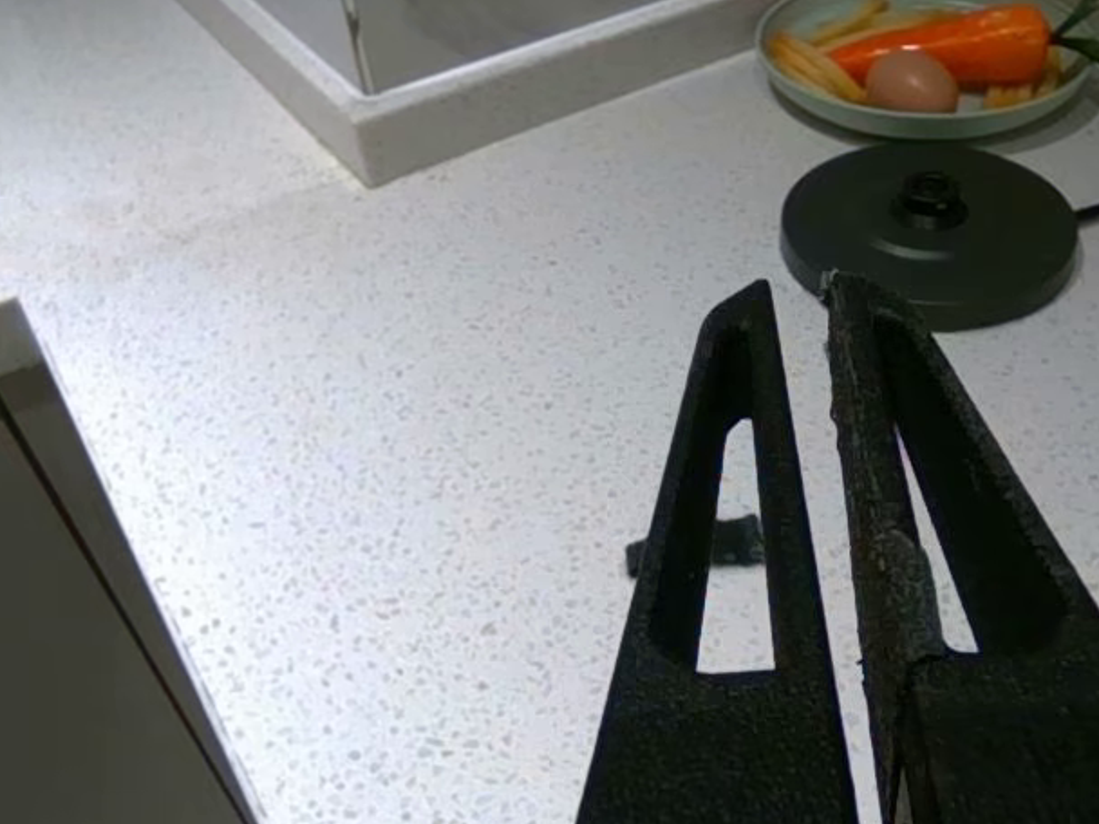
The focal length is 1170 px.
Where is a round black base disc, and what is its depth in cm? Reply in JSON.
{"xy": [935, 219], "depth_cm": 53.7}
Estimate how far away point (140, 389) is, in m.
0.500
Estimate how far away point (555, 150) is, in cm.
63.6
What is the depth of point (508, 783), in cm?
35.3
